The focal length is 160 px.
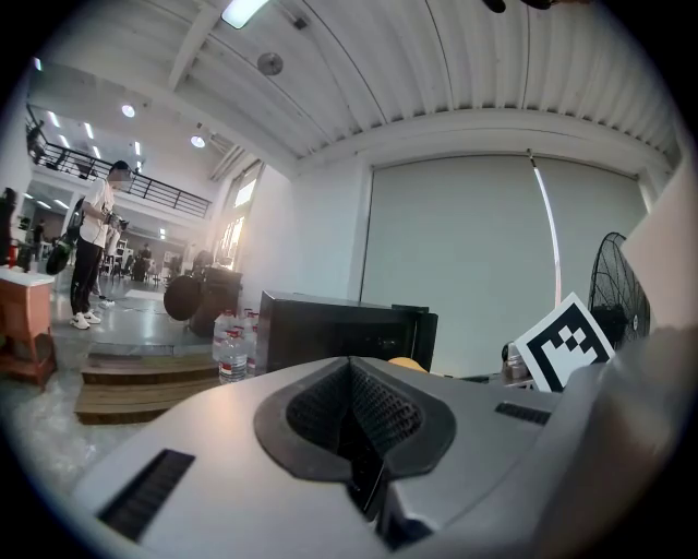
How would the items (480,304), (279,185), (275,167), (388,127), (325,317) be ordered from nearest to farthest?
(325,317) < (480,304) < (388,127) < (275,167) < (279,185)

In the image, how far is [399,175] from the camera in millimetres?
1753

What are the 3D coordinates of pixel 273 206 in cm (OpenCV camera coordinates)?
(-130.3, -122.4, 253.1)

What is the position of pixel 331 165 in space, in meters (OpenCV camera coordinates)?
(-0.263, -1.585, 2.034)

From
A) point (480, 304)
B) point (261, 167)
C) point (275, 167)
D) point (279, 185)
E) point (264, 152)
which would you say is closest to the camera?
point (480, 304)

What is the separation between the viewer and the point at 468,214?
133.5cm

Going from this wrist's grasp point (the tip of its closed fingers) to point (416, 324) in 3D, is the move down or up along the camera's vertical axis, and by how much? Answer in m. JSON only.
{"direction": "down", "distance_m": 0.086}

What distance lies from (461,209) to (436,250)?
0.51m

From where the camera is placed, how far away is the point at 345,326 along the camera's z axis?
1.197 feet

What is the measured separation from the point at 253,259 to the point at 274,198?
44.34 inches

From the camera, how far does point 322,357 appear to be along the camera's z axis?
33.3cm

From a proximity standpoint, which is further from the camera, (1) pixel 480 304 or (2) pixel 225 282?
(2) pixel 225 282

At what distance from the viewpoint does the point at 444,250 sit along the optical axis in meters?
1.42

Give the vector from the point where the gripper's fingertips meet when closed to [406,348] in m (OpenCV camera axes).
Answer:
(0.166, 0.164, 0.363)

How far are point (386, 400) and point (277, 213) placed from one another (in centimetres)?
286.1

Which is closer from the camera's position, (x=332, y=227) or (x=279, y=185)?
(x=332, y=227)

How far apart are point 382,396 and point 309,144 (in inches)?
113.22

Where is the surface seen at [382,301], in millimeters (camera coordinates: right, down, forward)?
(329, 235, 1648)

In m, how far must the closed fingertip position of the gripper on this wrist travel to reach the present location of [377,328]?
0.34

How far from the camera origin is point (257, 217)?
2742 millimetres

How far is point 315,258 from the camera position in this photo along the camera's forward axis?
1863 millimetres

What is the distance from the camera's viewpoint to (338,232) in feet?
5.78

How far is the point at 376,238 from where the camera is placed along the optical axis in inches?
69.83

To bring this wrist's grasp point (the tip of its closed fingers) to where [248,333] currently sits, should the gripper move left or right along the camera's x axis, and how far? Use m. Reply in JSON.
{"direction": "left", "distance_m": 1.043}

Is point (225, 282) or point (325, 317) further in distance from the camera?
point (225, 282)

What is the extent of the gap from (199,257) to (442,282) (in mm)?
5824

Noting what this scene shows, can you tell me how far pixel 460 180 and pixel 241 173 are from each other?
6.38 m
